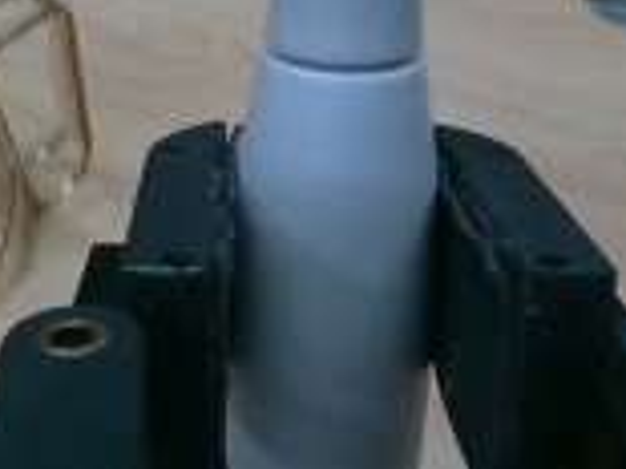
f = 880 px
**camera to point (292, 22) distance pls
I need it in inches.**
3.3

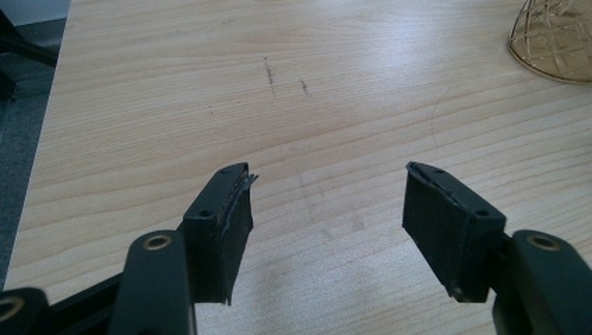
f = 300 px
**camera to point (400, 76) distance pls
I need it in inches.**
8.2

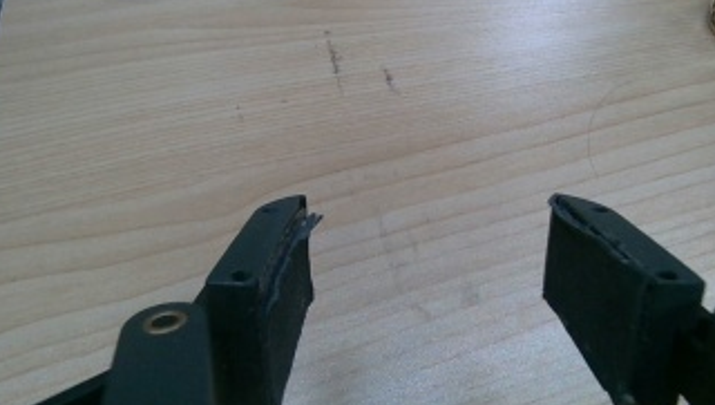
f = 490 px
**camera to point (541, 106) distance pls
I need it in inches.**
7.7

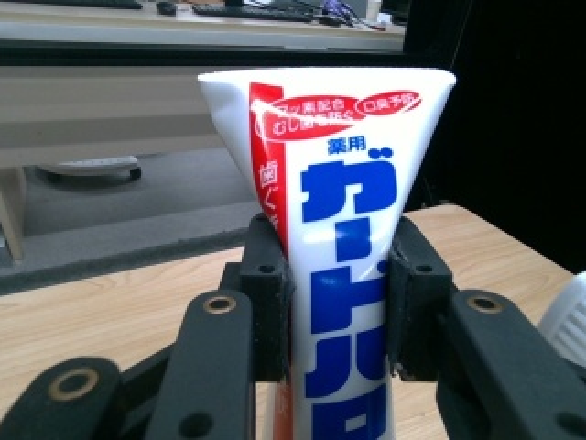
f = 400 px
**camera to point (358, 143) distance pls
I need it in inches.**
3.3

